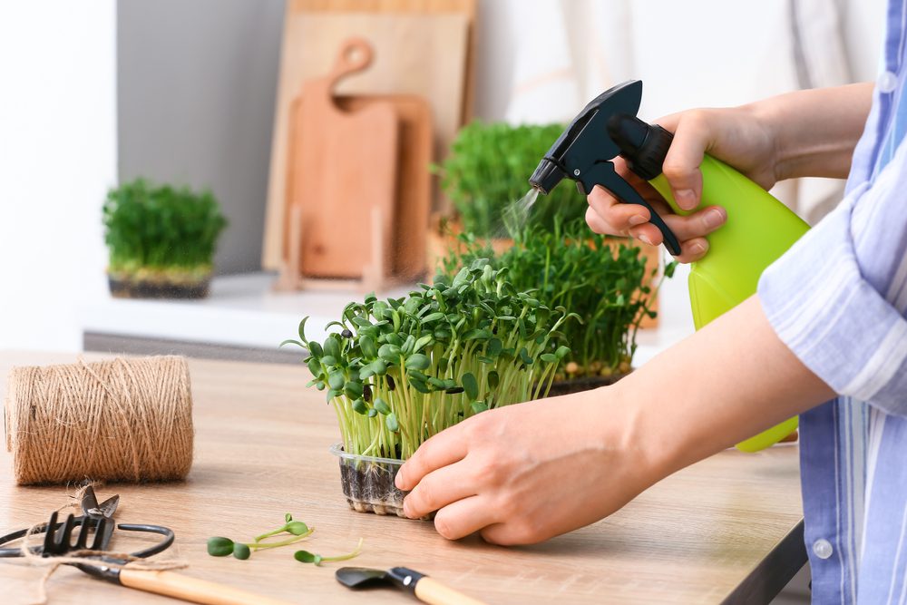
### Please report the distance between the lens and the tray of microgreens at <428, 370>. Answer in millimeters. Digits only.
1075

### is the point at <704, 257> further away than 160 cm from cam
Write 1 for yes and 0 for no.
0

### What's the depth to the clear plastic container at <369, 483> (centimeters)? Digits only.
107.6

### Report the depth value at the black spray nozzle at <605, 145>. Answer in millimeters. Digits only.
1097

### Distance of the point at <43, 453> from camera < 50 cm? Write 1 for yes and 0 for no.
0

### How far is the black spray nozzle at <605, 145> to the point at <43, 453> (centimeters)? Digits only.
45.4

